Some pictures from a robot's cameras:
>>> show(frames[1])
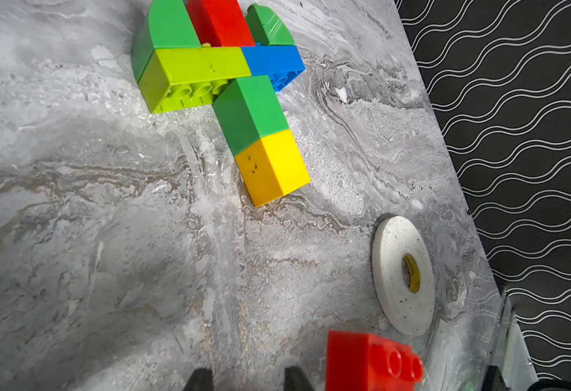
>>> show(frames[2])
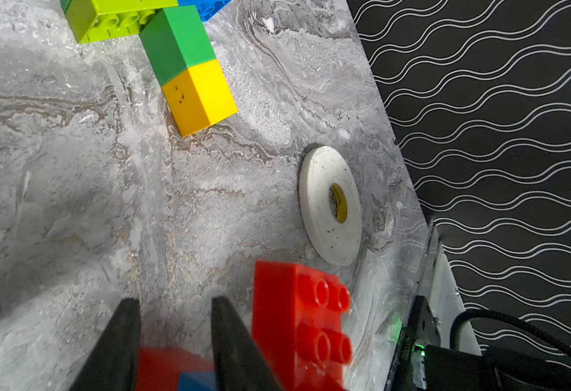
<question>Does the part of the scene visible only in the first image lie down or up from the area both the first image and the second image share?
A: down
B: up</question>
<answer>B</answer>
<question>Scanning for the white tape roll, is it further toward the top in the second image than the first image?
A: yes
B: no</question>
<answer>A</answer>
